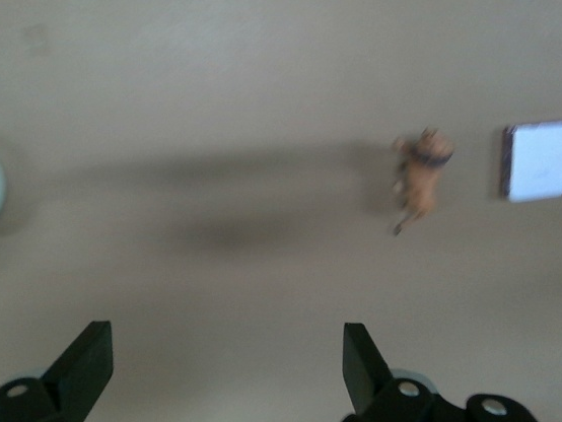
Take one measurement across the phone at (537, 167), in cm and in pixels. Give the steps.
Real span ≈ 9.1 cm
Edge pixels: (537, 123), (537, 199)
Apparent span = 199 - 123 = 76 px
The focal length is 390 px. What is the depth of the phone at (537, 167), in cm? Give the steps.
Distance = focal length * real span / apparent span = 390 * 9.1 / 76 = 46.7 cm
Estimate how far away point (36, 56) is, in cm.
38.4
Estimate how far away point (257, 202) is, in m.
0.442
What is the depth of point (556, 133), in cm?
45.1
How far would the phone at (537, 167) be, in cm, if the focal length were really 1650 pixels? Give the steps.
Distance = focal length * real span / apparent span = 1650 * 9.1 / 76 = 197.6 cm
